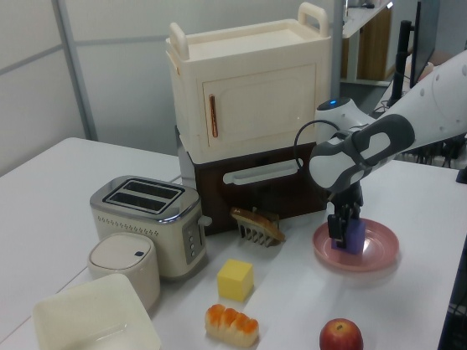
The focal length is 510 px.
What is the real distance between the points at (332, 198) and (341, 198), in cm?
2.2
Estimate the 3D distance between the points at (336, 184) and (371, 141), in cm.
13.5
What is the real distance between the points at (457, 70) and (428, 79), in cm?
6.0
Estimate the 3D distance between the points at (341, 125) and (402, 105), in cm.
22.8
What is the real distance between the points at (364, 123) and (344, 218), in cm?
25.4
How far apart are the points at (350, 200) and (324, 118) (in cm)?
20.7
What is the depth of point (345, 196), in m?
1.119
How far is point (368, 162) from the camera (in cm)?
86.8
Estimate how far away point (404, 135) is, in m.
0.793
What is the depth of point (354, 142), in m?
0.874
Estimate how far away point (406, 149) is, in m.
0.820
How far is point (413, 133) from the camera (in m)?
0.790
